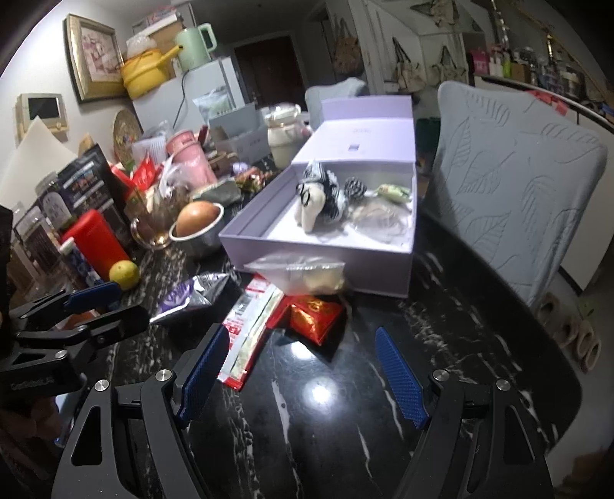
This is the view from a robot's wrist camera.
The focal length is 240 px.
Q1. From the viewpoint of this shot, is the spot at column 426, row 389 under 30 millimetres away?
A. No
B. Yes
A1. A.

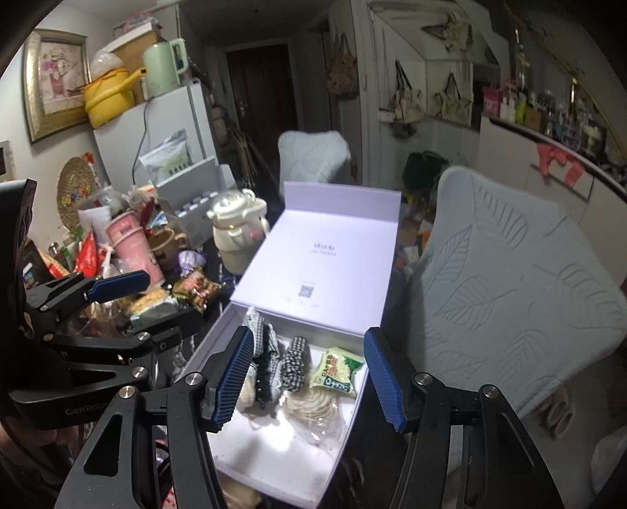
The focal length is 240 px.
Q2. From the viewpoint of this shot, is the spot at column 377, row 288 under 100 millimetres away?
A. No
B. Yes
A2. A.

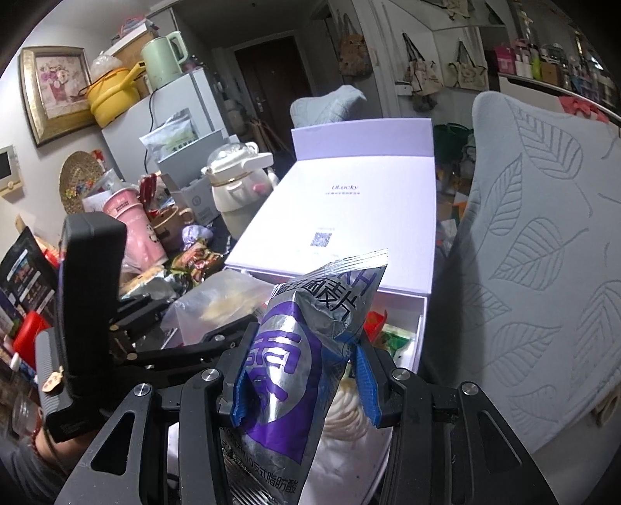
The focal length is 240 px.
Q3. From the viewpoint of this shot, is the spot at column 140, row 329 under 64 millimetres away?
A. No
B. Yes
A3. A.

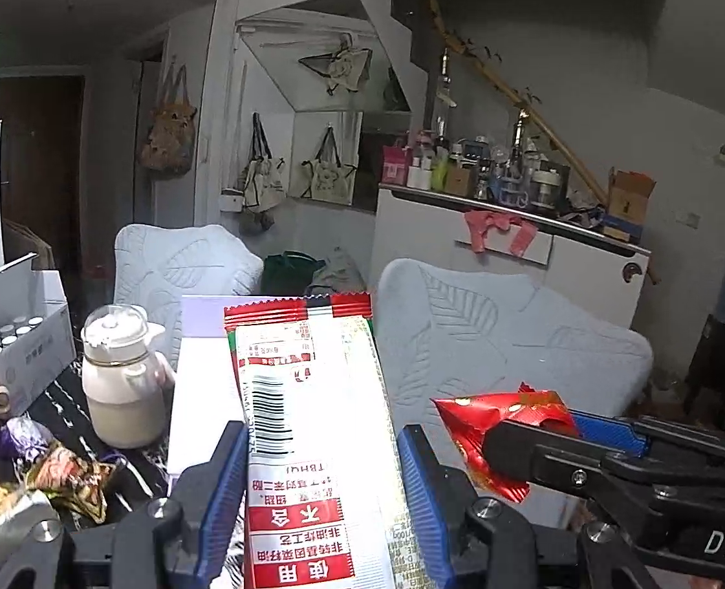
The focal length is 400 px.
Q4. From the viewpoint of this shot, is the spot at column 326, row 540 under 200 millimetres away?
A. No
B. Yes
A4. B.

